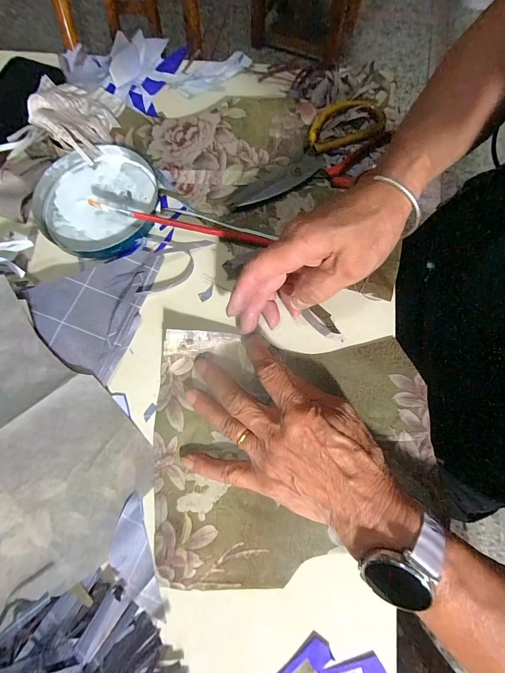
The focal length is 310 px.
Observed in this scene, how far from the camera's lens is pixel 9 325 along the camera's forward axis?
0.889 feet

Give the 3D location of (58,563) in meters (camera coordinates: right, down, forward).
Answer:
(-0.148, 0.174, 0.235)

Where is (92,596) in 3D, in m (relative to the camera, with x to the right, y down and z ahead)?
(-0.120, 0.196, 0.231)

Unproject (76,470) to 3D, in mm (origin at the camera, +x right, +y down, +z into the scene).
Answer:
(-146, 111, 254)

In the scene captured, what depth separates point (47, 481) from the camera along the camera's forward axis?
24.8 centimetres

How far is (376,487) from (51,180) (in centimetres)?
42.5

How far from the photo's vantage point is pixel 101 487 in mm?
254

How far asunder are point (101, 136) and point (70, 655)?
0.46 metres

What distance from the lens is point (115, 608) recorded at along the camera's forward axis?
0.23m

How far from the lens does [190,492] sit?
0.25 m

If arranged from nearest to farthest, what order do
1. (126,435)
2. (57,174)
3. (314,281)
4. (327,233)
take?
(327,233) → (314,281) → (126,435) → (57,174)

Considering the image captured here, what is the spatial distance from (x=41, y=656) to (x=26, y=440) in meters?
0.15

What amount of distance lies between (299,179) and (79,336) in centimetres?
27.2

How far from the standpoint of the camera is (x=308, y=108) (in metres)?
0.35

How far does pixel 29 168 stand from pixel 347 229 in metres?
0.34

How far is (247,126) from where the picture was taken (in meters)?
0.34

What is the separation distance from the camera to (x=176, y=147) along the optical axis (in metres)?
0.34

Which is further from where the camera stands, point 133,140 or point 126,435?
point 133,140

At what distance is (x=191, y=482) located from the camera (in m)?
0.26

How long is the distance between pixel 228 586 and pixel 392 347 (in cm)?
23.8

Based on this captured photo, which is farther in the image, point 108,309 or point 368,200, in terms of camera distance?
point 108,309

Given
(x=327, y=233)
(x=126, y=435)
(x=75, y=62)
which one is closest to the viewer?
(x=327, y=233)
